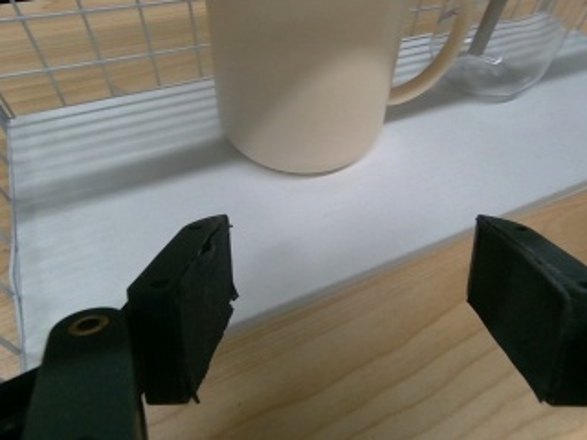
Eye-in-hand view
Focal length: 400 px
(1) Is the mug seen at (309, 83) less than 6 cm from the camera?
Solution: no
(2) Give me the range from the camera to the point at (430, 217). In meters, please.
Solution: About 0.185 m.
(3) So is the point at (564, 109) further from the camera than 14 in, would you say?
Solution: no
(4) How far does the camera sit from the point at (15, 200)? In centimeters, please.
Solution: 18.0 cm or so.
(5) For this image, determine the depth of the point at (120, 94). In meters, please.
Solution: Close to 0.241 m.
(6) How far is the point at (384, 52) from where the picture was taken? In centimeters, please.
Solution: About 15.7 cm.
